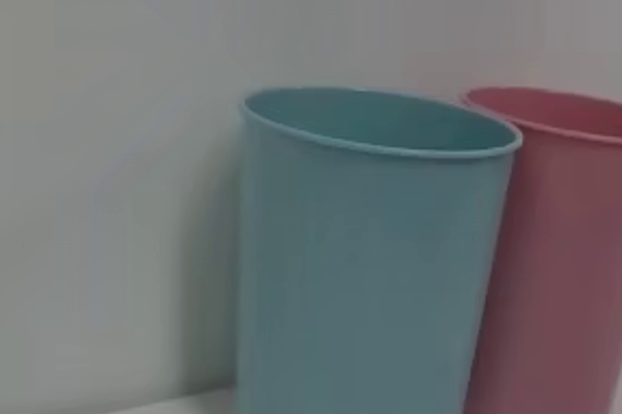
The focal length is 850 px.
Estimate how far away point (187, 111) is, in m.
0.526
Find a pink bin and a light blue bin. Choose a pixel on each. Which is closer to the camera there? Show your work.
Pink bin: pixel (586, 207), depth ~ 54.2 cm
Light blue bin: pixel (365, 259), depth ~ 44.4 cm
Compare the depths: 44.4 < 54.2
Closer to the camera: light blue bin
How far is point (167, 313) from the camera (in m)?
0.572
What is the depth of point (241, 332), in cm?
50.4
